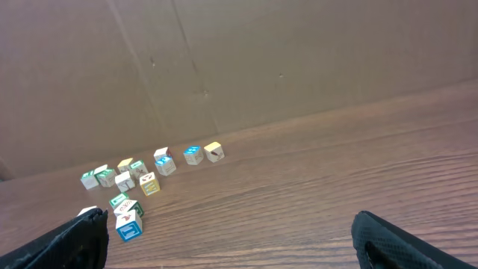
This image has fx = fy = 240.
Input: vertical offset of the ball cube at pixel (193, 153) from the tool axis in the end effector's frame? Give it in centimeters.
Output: 18.7 down
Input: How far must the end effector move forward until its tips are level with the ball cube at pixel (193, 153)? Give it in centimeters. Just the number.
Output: 38.9
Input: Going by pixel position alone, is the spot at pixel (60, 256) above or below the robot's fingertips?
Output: below
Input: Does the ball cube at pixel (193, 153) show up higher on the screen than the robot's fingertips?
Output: yes
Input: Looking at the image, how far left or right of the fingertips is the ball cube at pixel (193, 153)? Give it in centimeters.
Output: 9.8 to the left
